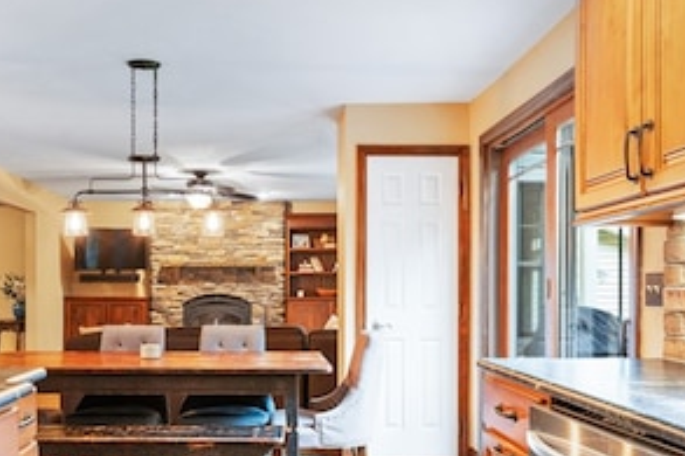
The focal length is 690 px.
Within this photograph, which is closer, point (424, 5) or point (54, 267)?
point (424, 5)

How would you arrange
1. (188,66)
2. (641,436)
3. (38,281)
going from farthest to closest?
(38,281)
(188,66)
(641,436)

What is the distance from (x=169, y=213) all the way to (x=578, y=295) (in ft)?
23.4

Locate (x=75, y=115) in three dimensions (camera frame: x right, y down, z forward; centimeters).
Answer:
(-197, -81, 501)

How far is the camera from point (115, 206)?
31.3 feet

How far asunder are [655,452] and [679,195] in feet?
2.53

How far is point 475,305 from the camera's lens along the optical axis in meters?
4.64

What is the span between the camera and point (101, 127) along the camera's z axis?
5.36 meters

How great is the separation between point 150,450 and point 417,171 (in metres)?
2.62

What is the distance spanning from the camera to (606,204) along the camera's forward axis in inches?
84.1

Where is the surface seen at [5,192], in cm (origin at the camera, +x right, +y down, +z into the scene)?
(-365, -37, 721)

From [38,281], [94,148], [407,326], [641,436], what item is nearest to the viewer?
[641,436]

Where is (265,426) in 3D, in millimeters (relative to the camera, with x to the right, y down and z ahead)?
(-392, 998, 3357)

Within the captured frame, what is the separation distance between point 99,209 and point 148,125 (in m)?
4.72

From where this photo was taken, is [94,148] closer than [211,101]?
No

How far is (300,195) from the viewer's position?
9.30 metres

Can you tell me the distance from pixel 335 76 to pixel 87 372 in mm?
2212

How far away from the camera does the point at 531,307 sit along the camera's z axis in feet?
14.0

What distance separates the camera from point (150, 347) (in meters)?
3.72

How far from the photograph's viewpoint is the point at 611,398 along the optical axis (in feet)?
4.82

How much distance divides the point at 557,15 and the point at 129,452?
284 centimetres

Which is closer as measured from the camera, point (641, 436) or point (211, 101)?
point (641, 436)

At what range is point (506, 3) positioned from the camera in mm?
3273
